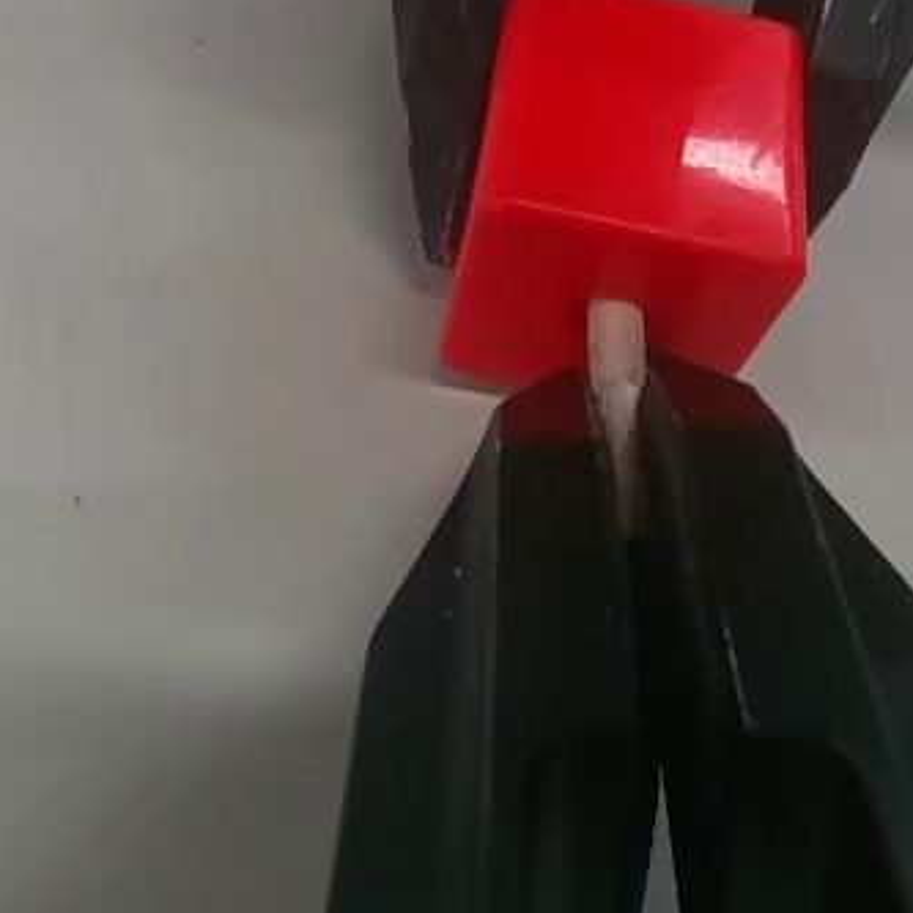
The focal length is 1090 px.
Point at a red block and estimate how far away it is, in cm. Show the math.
Position in the image: (634, 190)
Endpoints: (477, 171), (808, 236)
Size in pixels = sqrt((808 - 477)^2 + (236 - 171)^2) = 337 px
True size: about 2.9 cm
Depth = focal length * true size / size in pixels = 1090 * 2.9 / 337 = 9.4 cm
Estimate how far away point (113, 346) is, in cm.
11.1
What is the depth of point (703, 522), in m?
0.07
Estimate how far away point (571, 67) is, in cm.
9.9
